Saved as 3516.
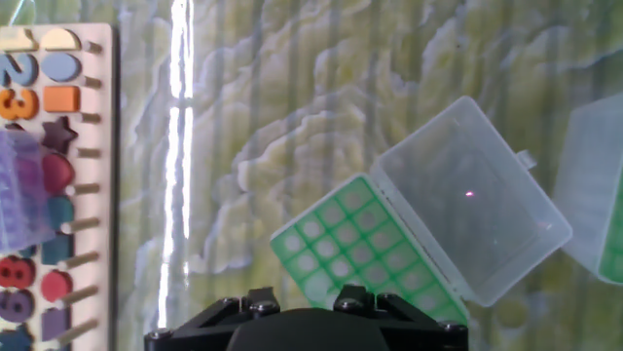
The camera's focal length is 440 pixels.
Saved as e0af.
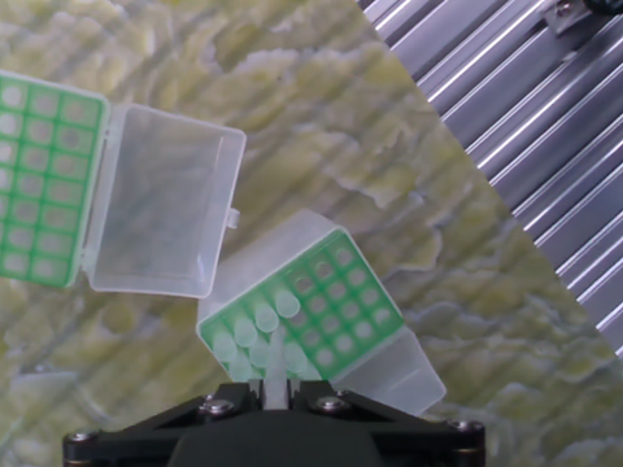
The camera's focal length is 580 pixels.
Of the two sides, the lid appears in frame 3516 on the right.
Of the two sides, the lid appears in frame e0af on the left.
